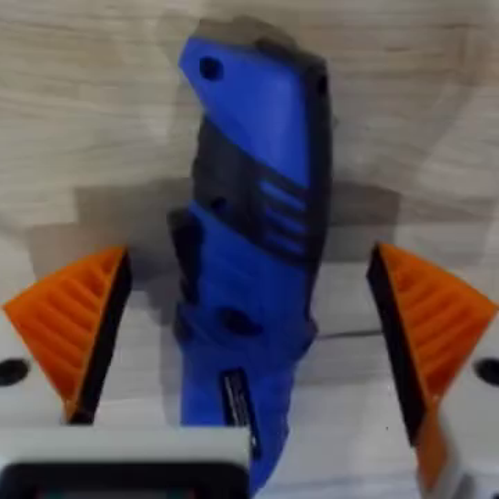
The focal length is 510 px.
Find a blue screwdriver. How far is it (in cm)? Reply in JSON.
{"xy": [247, 208], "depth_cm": 15.9}
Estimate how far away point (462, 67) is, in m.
0.181
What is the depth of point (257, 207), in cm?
15.8
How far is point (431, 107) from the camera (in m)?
0.187
